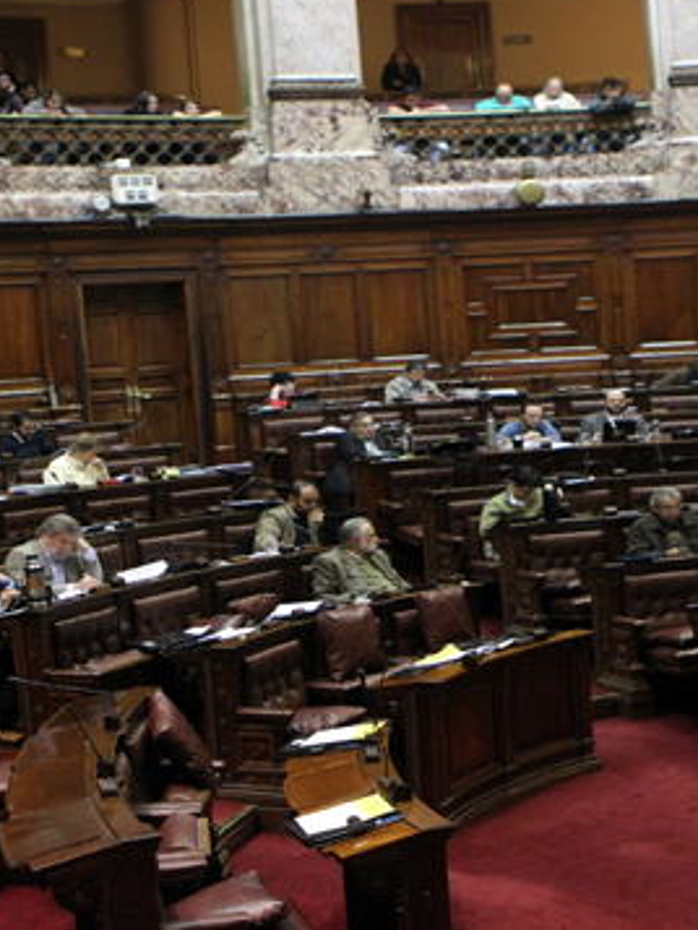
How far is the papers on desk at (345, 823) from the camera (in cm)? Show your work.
Edge pixels: (293, 835), (395, 806)
Real span ≈ 36.1 cm
Span in pixels = √((395 - 293)² + (835 - 806)²) = 106 px
Focal length ≈ 1490 px
Depth = focal length · real span / span in pixels = 1490 · 36.1 / 106 = 507.4 cm
